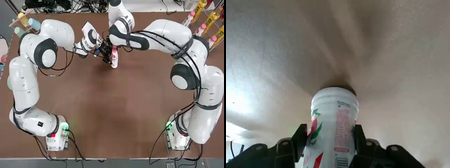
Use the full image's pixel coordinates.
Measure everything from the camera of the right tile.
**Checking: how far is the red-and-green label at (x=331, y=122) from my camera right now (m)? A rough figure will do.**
Approx. 0.13 meters

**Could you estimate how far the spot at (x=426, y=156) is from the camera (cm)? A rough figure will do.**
Approx. 44 centimeters

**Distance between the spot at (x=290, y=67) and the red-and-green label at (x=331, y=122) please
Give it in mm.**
Approx. 79 millimeters

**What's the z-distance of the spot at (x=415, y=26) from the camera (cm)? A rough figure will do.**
Approx. 10 centimeters

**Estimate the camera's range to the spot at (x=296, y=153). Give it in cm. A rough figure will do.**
Approx. 11 centimeters

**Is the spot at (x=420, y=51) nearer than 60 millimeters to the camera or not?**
No

